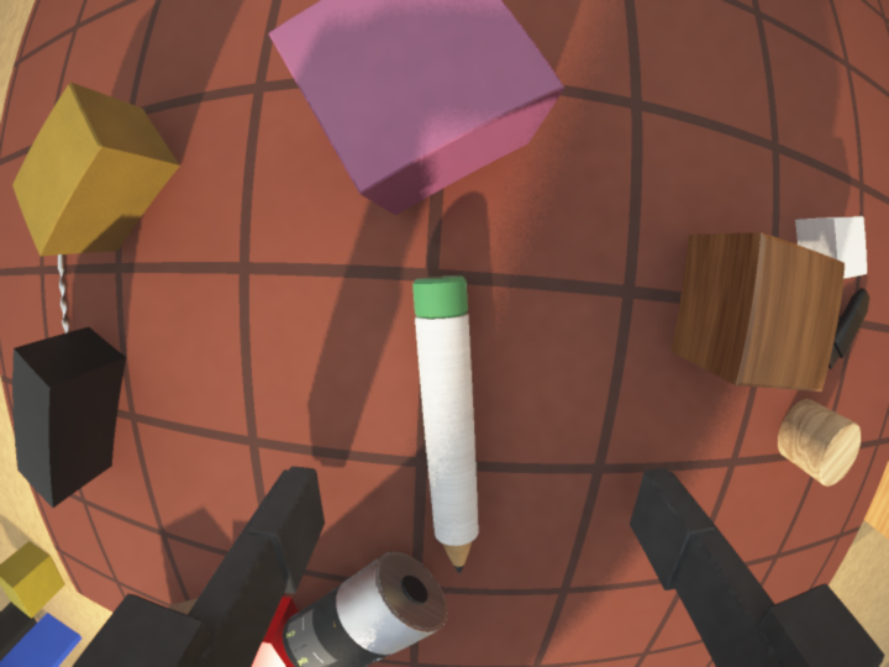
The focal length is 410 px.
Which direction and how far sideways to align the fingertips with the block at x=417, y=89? 0.6 in left
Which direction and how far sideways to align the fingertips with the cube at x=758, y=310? 2.5 in right
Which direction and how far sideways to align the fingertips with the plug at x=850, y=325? 5.9 in right
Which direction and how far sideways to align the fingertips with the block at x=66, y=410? 5.5 in left
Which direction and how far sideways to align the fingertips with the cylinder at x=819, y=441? 4.8 in right
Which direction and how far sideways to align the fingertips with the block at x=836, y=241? 4.6 in right
